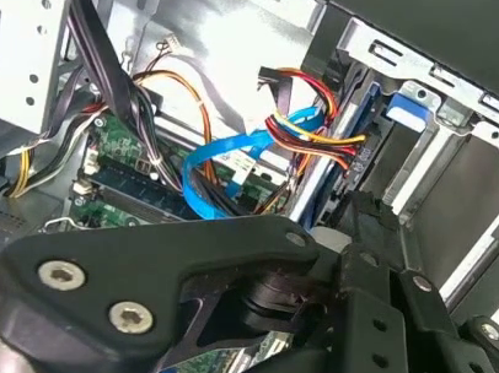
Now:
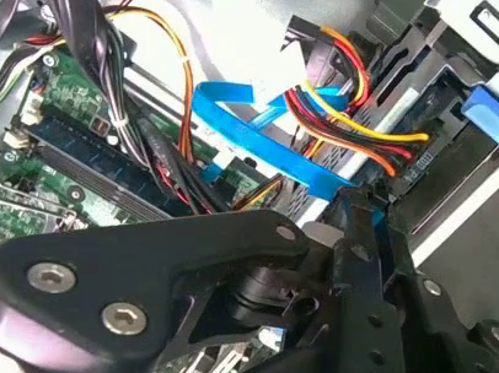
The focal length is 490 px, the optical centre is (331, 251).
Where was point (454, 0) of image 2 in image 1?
[356, 42]
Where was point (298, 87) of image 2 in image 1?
[272, 116]
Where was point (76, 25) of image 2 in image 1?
[115, 93]
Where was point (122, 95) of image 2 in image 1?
[154, 139]
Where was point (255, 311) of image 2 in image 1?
moved
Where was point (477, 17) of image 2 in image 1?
[374, 51]
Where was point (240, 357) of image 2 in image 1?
[284, 344]
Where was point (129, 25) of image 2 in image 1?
[155, 84]
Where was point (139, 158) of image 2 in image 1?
[175, 187]
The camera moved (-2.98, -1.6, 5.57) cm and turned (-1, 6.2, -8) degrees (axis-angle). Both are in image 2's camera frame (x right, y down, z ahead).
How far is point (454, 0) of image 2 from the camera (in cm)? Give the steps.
In image 1: (356, 42)
Lens distortion: small
With the camera's turn undone = (356, 42) rotated by (1, -6.2, 8) degrees = (333, 34)
Parallax in x = 333 - 454 = -121 px
Pixels from centre = 333 - 331 = 2 px
Depth = (focal length * move right - pixels from centre * move ahead) / parallax = (490 * (-2.98) - 2 * 5.57) / (-121) = (-1460.2 - 11.14) / (-121) = -1471.34 / (-121) = 12.2 cm
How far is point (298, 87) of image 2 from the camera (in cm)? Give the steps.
In image 1: (272, 116)
Lens distortion: small
With the camera's turn undone = (272, 116) rotated by (1, -6.2, 8) degrees = (238, 94)
Parallax in x = 238 - 298 = -60 px
Pixels from centre = 238 - 331 = -93 px
Depth = (focal length * move right - pixels from centre * move ahead) / parallax = (490 * (-2.98) - (-93) * 5.57) / (-60) = (-1460.2 - (-518.01)) / (-60) = -942.19 / (-60) = 15.7 cm
